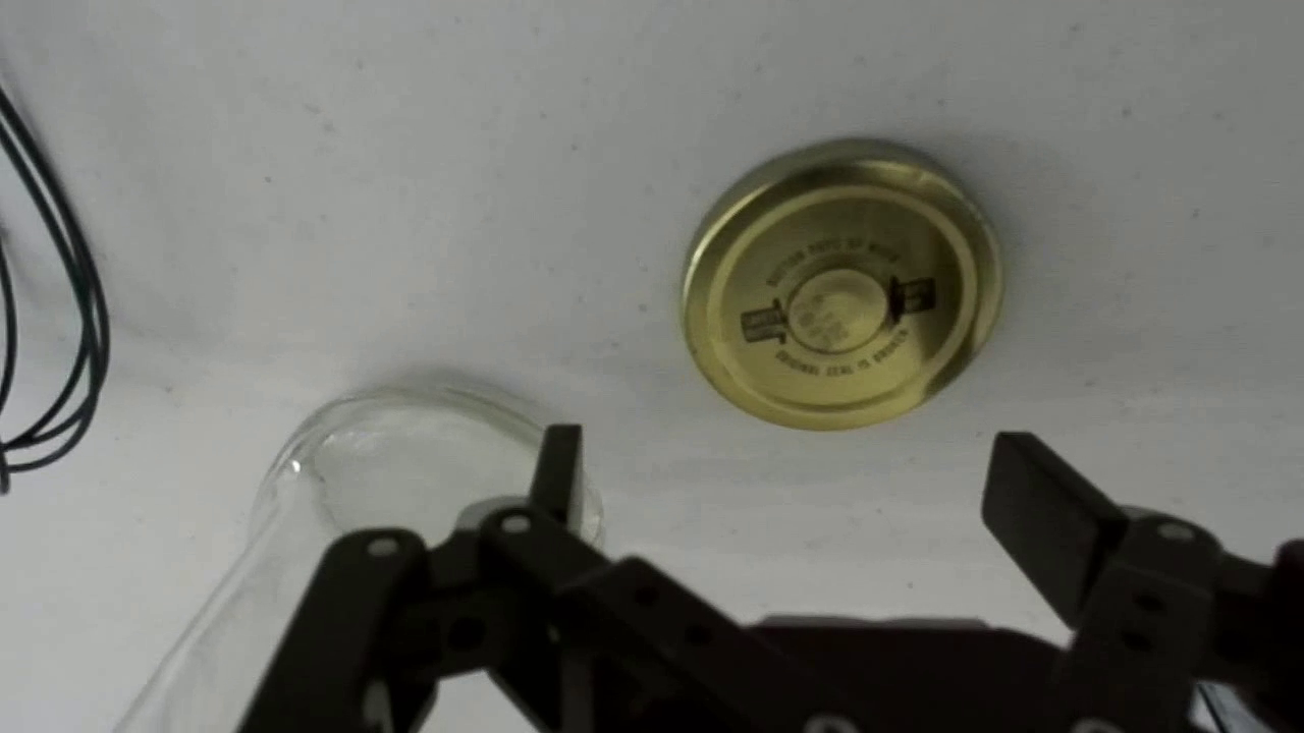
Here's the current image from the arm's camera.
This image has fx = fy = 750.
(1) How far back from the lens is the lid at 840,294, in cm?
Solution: about 15.9 cm
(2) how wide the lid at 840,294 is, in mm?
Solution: about 67 mm
